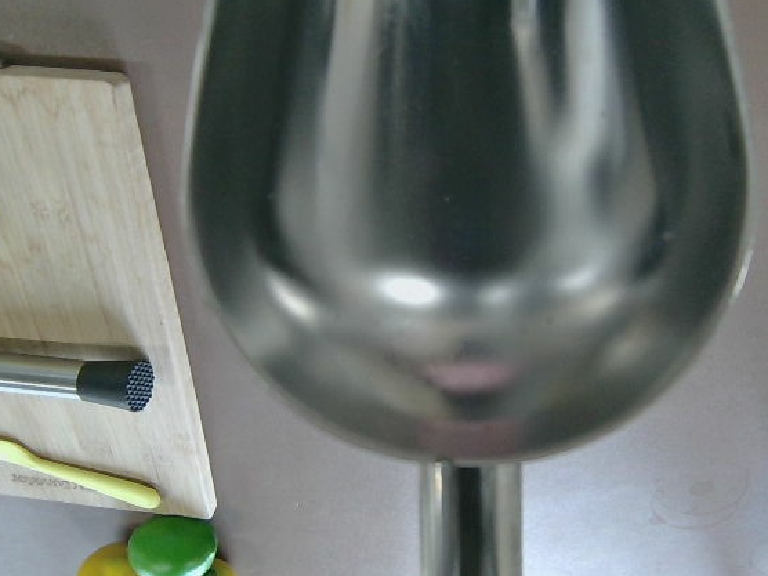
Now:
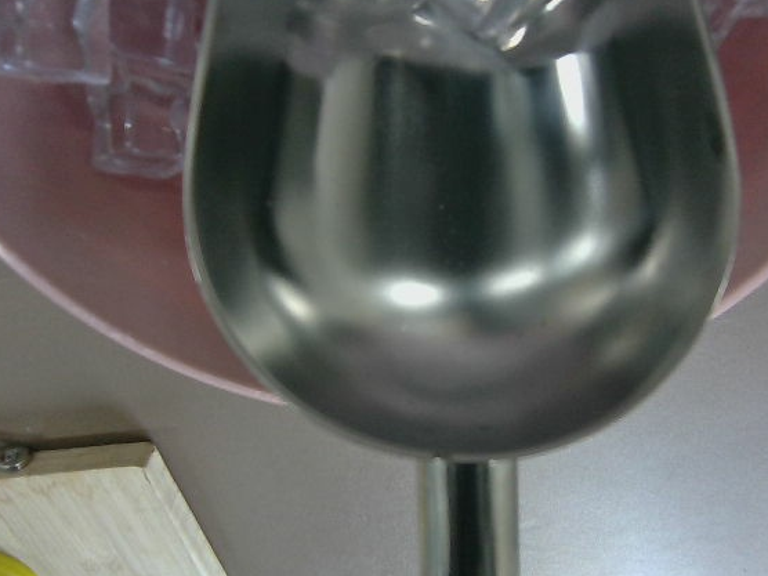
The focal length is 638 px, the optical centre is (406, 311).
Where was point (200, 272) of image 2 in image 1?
moved
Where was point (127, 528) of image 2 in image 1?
[84, 165]
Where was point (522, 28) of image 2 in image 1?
out of view
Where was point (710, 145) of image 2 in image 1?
moved
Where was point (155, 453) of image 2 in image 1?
[126, 84]
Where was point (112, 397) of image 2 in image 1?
[98, 10]
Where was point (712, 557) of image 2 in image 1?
hidden
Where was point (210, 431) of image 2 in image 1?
[184, 75]
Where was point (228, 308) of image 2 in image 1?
moved
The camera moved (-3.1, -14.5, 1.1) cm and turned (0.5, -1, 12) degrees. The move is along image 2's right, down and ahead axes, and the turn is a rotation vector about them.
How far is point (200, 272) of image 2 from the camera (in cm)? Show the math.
Match in image 1: it moved, so can't triangulate
Estimated depth ≈ 11.4 cm
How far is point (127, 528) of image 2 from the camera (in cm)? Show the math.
Match in image 1: (84, 165)
Lens distortion: small
Corrected for the turn = (84, 165) rotated by (-0.5, 1, -12) degrees = (76, 240)
Disparity in y = 240 - 528 = -288 px
Pixels from centre = 240 - 311 = -71 px
Depth = (focal length · move down - pixels from centre · move ahead) / disparity = (638 · (-14.5) - (-71) · 1.1) / (-288) = (-9251 - (-78.1)) / (-288) = -9172.9 / (-288) = 31.9 cm
